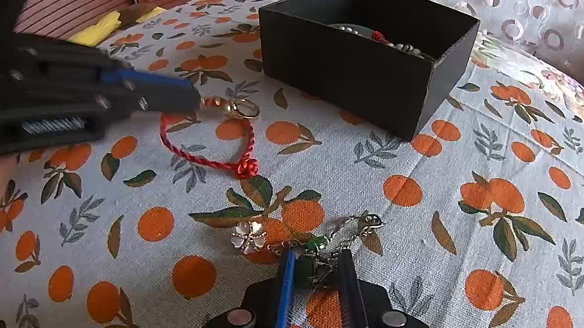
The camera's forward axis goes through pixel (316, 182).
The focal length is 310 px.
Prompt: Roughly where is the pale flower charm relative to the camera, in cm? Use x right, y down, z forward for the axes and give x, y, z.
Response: (-3.0, 2.3, 13.4)

